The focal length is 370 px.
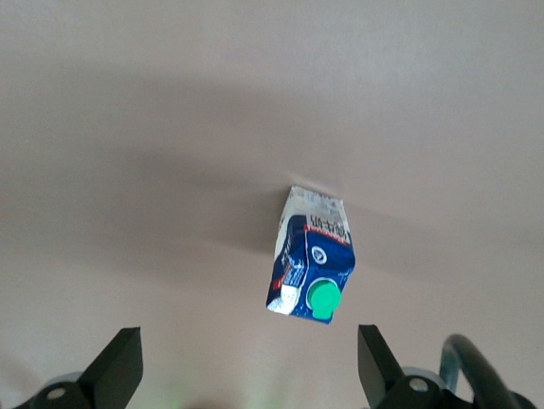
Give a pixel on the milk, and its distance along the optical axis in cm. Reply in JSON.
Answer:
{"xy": [314, 256], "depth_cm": 35.5}

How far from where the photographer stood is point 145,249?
1.874 ft

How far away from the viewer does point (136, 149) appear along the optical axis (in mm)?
515

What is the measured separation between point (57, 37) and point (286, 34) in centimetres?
29.7

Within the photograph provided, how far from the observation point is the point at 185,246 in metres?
0.566

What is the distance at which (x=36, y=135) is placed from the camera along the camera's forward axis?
515 millimetres

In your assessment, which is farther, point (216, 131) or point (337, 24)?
point (216, 131)

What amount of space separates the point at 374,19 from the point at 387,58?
49 millimetres

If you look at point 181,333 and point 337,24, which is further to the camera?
point 181,333

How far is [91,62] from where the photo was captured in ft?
1.564

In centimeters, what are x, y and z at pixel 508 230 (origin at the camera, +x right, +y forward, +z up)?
(34.3, 52.6, -3.7)

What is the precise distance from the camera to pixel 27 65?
482 millimetres

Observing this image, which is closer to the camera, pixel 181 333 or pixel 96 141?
pixel 96 141

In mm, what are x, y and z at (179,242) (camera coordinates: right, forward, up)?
(-142, 564, -58)

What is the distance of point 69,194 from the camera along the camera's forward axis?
545 mm

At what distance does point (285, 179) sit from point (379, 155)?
0.133 meters

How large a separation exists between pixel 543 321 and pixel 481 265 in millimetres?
151

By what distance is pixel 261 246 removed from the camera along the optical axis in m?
0.559
